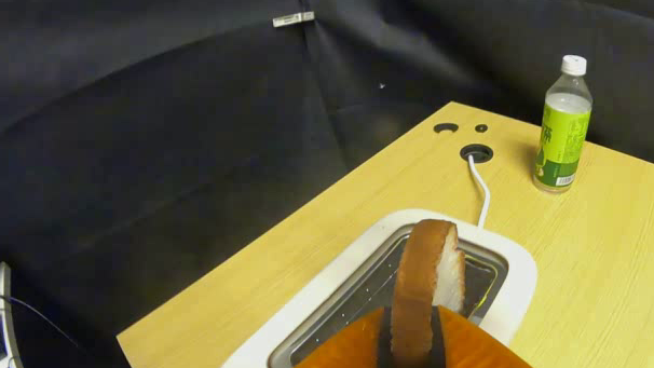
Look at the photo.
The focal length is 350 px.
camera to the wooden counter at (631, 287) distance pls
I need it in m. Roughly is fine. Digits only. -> 0.27
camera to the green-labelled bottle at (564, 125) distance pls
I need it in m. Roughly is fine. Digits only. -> 0.35
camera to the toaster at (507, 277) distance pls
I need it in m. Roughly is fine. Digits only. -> 0.17
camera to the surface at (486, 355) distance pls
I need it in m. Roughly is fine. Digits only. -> 0.09
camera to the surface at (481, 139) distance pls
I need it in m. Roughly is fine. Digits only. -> 0.57
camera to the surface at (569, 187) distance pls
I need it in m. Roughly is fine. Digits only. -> 0.41
